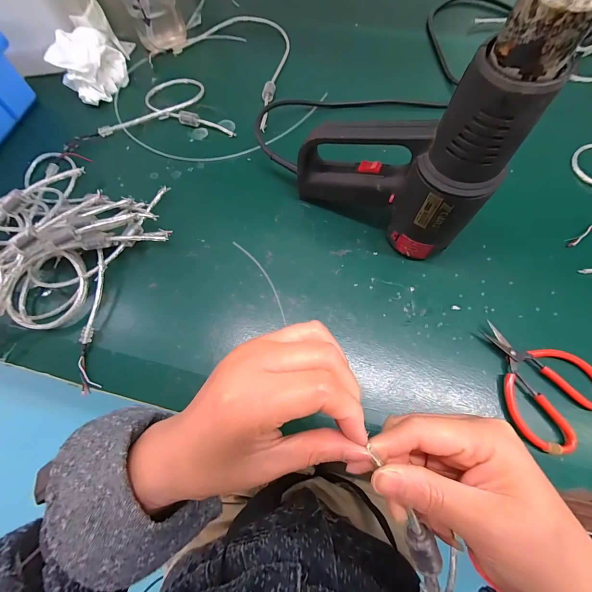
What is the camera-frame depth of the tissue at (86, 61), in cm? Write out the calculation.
Edge pixels: (55, 30), (117, 92)
True size across the view: about 12.5 cm
Size in pixels = sqrt((117 - 55)^2 + (92 - 30)^2) = 88 px
Focal length: about 290 px
Depth = focal length * true size / size in pixels = 290 * 12.5 / 88 = 41.2 cm
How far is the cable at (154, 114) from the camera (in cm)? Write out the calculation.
Edge pixels: (64, 148), (235, 133)
True size across the view: about 24.6 cm
Size in pixels = sqrt((235 - 64)^2 + (148 - 133)^2) = 172 px
Depth = focal length * true size / size in pixels = 290 * 24.6 / 172 = 41.5 cm
